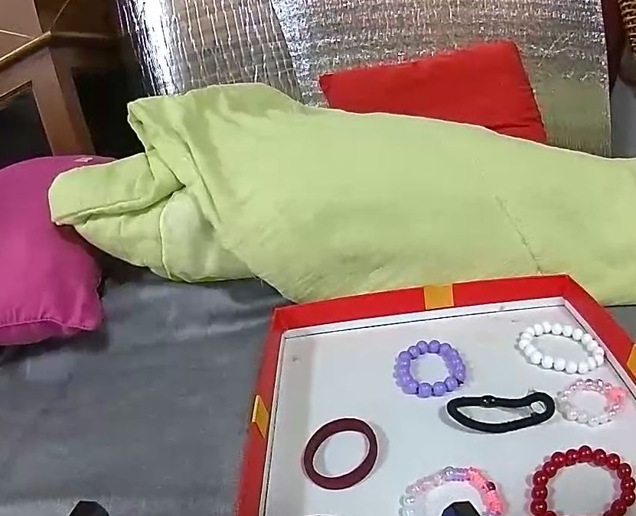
What's the camera's distance to pixel <45, 474>?
Roughly 11 inches.

Taking depth into account, what's the distance between pixel <554, 468> and pixel <45, 474>?
Roughly 14 inches.

I'd like the distance from the camera to pixel <554, 468>.
Roughly 9 inches.

Tell me the distance from the viewpoint to pixel <397, 348>.
Roughly 14 inches.

Pixel <434, 478>: less than 20 inches from camera?
Yes.

Between pixel <605, 404> and pixel <538, 348>, what's closest to the camera?
Pixel <605, 404>.

distance from pixel <30, 464> to pixel <434, 478>?
Roughly 12 inches.

